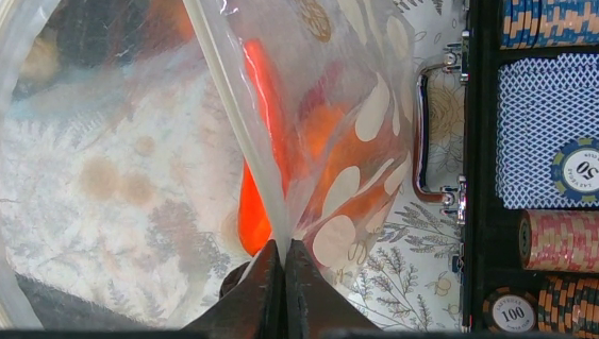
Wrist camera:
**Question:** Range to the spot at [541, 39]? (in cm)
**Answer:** roughly 29.5 centimeters

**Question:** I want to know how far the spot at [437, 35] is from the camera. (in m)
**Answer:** roughly 0.344 meters

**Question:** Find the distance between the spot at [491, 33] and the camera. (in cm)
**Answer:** roughly 29.9 centimeters

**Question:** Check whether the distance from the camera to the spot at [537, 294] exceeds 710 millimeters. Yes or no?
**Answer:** no

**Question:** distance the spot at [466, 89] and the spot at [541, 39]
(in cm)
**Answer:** roughly 5.2 centimeters

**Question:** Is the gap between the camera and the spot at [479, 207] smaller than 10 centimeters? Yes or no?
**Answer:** no

